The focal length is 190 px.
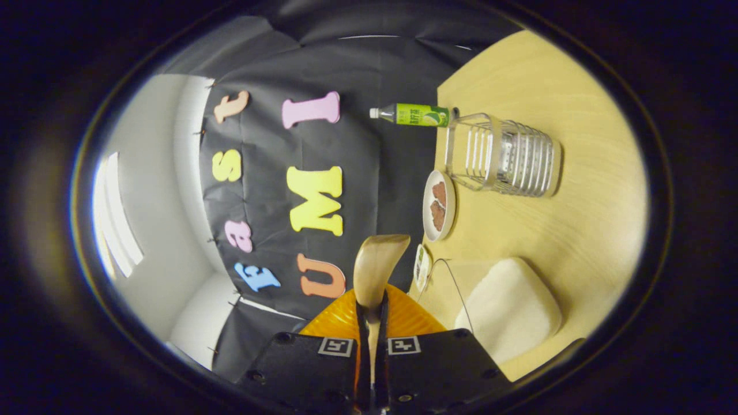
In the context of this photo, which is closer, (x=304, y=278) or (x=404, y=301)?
(x=404, y=301)

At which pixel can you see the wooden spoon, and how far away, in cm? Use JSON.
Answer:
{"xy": [377, 267], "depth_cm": 11.2}

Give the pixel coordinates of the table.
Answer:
(576, 230)

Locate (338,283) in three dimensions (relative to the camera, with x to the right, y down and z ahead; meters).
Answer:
(-0.178, 0.458, 0.964)

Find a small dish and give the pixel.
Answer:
(422, 266)

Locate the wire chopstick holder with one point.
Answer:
[501, 161]

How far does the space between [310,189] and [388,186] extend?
366 mm

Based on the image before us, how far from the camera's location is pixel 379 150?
2.364ft

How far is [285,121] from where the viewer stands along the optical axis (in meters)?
0.69

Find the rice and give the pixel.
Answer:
(509, 308)

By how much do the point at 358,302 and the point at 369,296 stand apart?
0.037 feet

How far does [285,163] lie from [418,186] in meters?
0.63

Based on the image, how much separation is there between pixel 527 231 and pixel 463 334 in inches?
8.55

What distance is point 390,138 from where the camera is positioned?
694mm

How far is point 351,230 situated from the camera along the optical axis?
87.8cm

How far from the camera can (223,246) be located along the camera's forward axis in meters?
1.01

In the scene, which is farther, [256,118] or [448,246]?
[256,118]

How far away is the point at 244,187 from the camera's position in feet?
2.84

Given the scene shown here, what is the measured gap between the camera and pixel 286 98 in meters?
0.64

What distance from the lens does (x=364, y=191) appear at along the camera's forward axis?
804mm

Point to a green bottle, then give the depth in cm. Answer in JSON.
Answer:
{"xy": [411, 113], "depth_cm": 38.4}

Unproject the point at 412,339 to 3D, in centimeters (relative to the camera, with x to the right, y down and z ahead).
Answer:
(2.0, 6.7, 6.5)
